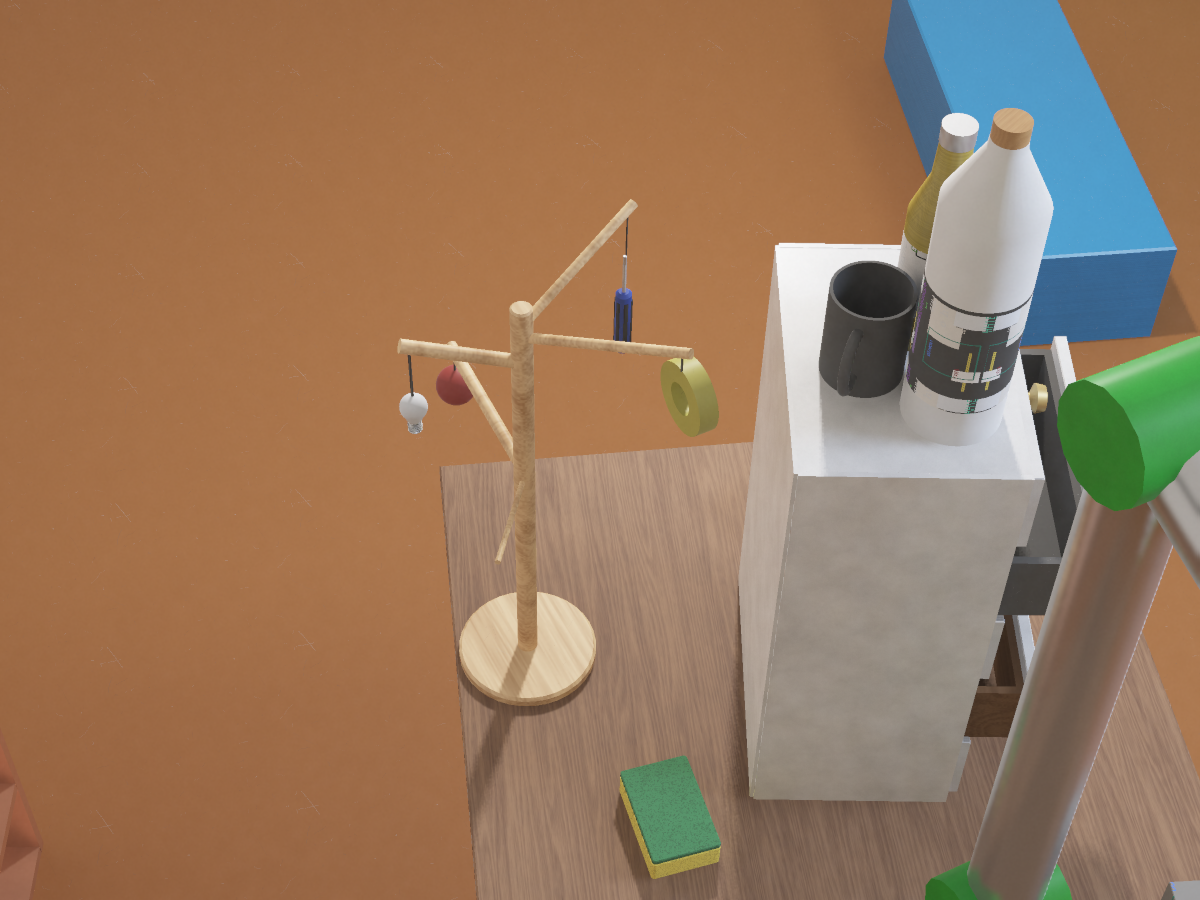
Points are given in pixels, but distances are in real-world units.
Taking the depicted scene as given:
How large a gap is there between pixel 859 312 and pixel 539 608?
597 millimetres

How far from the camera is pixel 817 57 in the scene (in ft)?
13.48

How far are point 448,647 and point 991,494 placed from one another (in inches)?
61.34

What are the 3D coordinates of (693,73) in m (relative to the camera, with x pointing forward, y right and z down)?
(4.064, 0.197, -0.794)

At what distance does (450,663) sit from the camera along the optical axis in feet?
9.92

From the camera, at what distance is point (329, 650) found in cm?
303.8

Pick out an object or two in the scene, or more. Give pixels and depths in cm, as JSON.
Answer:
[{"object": "sponge", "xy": [669, 817], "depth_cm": 191.8}, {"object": "screwdriver", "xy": [623, 310], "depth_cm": 183.4}]

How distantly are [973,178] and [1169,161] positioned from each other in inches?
102.83

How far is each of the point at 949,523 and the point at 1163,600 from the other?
1.62 meters

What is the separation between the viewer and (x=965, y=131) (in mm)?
1550

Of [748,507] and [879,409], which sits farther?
[748,507]

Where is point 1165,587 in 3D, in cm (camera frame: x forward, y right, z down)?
(315.1, 92.5, 22.5)

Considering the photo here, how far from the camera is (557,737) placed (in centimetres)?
202.2

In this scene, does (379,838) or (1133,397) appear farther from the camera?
(379,838)

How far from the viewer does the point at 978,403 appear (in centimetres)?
159.5

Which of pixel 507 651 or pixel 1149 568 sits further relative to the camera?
pixel 507 651

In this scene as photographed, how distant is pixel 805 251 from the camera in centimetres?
179.6

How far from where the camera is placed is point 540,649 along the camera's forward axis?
2081 mm
